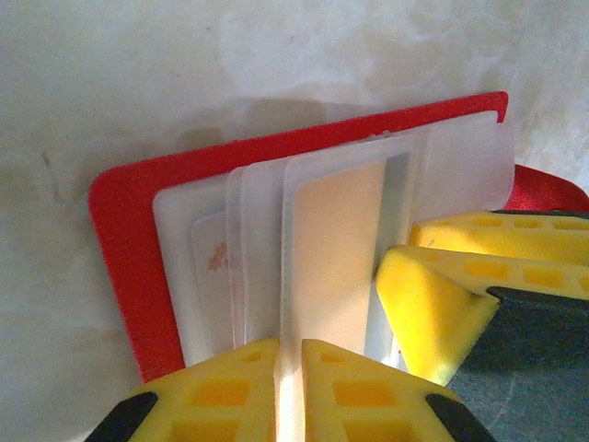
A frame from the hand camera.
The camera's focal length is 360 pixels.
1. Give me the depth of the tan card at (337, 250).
approx. 10.4 cm
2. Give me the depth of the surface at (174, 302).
approx. 7.8 cm
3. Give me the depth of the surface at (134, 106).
approx. 6.6 cm
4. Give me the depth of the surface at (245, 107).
approx. 7.9 cm
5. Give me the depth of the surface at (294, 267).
approx. 9.4 cm
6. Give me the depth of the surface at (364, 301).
approx. 12.2 cm
